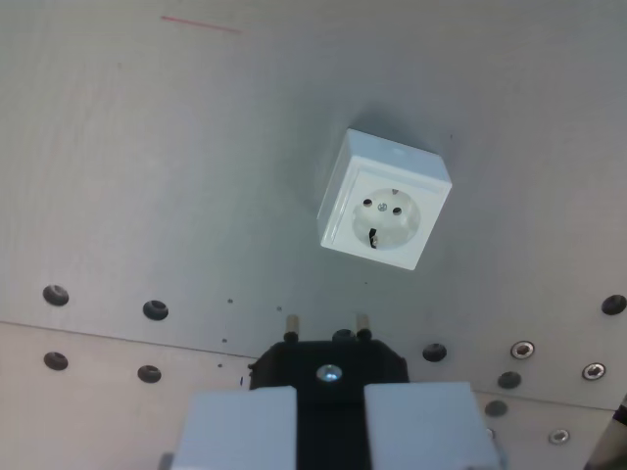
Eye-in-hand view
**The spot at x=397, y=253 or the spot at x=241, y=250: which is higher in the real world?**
The spot at x=397, y=253.

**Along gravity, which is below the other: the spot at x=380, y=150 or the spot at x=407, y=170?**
The spot at x=380, y=150.

